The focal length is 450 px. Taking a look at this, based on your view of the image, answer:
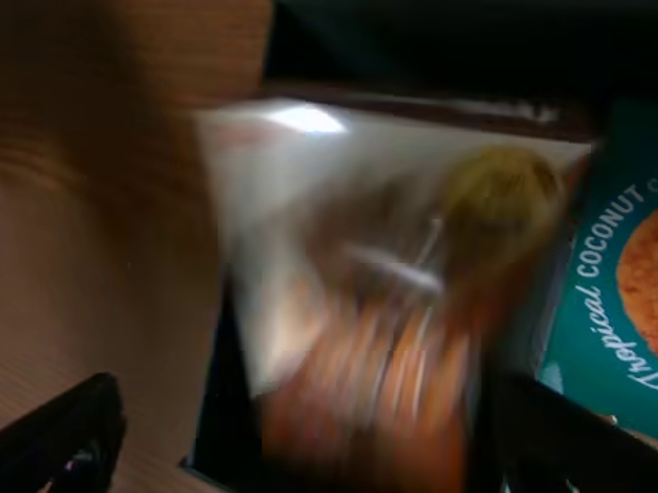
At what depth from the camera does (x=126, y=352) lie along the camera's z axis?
0.908 ft

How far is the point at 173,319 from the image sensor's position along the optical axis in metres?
0.263

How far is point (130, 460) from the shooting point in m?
0.281

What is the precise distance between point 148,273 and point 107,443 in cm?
19.2

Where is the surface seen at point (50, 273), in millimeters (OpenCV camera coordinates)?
(-194, 19, 296)

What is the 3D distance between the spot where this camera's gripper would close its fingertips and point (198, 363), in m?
0.182

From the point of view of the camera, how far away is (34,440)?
6.6 cm

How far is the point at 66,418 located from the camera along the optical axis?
7.4 centimetres

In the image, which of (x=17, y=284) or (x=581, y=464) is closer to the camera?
(x=581, y=464)

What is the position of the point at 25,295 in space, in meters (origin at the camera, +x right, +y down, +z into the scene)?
(-0.219, 0.035, 0.306)

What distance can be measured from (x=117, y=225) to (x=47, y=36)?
140 millimetres

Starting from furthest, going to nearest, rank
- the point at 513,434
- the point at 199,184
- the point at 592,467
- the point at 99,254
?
the point at 99,254 > the point at 199,184 > the point at 513,434 > the point at 592,467

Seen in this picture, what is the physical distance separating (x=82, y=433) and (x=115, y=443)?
1.6 cm

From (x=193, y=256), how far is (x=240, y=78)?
103 millimetres

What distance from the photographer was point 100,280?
28.1 centimetres

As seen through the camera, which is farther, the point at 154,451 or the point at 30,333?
the point at 30,333

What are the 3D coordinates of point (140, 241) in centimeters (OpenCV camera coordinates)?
(-11.7, -0.3, 26.8)

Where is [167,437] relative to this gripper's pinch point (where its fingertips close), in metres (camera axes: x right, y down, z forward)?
(-0.094, 0.084, 0.175)

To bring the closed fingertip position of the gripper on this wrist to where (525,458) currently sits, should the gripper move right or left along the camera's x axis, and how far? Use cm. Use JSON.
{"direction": "right", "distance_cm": 4.1}

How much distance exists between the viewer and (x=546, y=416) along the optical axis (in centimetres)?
7.6

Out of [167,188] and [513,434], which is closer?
[513,434]

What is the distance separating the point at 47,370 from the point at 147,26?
0.243 m

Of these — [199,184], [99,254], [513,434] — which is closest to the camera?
[513,434]

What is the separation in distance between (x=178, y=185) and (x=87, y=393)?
191 millimetres

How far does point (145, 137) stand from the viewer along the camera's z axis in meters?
0.262

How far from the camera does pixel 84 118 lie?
278 millimetres

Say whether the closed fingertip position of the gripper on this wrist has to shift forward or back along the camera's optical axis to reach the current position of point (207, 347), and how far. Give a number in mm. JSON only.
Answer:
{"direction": "forward", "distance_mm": 161}
